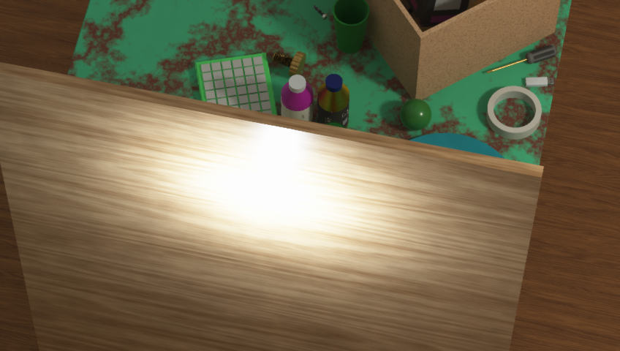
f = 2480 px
What depth does the camera see the ball at pixel [415, 114] at (m)? -> 4.38
depth from camera for the bottle at pixel [297, 99]
In m, please. -> 4.33
Now determine: the spot at pixel [410, 144] or the bolt at pixel [291, 62], which is farther from the camera? -> bolt at pixel [291, 62]
